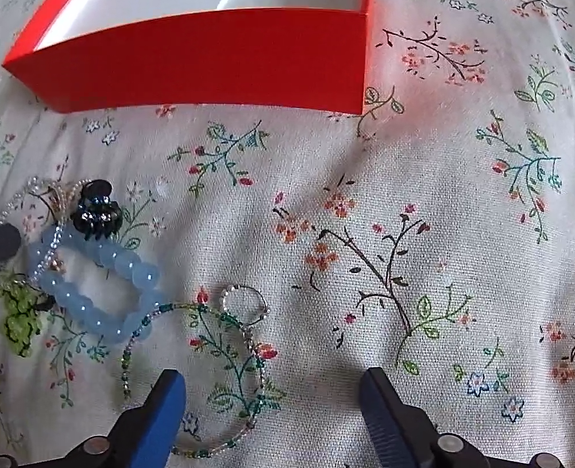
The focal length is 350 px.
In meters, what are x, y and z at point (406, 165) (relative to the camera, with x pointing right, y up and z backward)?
(0.046, 0.027, -0.130)

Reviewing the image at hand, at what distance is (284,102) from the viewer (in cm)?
14.8

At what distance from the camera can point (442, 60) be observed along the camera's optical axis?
0.486 ft

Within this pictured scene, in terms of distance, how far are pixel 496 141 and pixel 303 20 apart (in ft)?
0.299

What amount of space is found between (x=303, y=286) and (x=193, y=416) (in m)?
0.066

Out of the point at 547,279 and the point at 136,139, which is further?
the point at 136,139

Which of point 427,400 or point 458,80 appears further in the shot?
point 458,80

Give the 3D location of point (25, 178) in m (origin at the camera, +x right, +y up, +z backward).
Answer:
(-0.151, 0.039, -0.164)

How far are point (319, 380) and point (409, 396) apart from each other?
3.3 centimetres

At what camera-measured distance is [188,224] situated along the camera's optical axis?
0.456 feet

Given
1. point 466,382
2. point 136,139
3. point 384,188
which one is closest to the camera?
point 466,382

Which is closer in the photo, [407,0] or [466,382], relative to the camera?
[466,382]

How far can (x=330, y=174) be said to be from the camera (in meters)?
0.135

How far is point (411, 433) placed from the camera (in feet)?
0.241

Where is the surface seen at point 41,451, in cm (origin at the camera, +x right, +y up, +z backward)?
(-12.0, -10.0, -11.6)

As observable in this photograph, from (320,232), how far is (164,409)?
3.14 inches

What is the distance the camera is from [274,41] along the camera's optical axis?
0.368 feet

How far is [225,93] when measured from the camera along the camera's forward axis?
0.148 meters

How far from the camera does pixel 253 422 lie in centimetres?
11.3

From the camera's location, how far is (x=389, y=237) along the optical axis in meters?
0.125

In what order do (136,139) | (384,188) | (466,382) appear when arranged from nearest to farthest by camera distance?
(466,382), (384,188), (136,139)

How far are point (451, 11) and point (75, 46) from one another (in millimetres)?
190

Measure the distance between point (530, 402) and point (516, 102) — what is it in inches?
5.11
